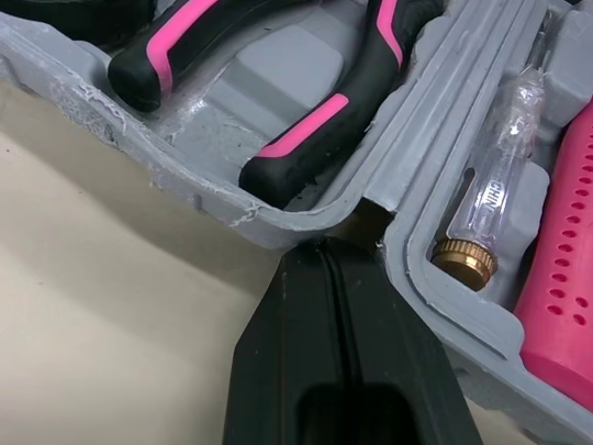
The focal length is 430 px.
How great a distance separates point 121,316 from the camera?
83 millimetres

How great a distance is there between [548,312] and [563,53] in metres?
0.089

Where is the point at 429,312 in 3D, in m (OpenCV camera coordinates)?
(0.023, 0.016, 0.075)

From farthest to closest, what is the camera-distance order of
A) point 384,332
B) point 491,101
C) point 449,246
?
point 491,101, point 449,246, point 384,332

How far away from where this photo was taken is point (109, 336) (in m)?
0.081

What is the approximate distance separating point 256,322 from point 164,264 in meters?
0.027

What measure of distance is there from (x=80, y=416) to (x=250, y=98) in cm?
7.4

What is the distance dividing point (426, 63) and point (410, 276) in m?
0.061

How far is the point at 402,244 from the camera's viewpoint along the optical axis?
81 mm

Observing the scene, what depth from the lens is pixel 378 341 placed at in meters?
0.062

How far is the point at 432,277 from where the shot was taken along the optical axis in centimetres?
7.8

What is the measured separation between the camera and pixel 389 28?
0.109 m

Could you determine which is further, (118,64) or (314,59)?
(314,59)

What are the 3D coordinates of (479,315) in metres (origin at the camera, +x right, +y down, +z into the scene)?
(0.033, 0.017, 0.078)

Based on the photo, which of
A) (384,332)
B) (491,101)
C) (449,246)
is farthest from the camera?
(491,101)

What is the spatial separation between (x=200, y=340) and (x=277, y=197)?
0.106ft

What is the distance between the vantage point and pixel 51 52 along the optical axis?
78 mm

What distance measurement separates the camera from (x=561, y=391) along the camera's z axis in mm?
80

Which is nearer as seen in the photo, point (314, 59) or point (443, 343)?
point (443, 343)

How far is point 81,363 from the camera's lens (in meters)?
0.078

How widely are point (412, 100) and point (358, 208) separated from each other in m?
0.035

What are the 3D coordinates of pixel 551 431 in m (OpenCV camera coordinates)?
(0.046, 0.038, 0.078)

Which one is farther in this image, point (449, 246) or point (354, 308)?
point (449, 246)
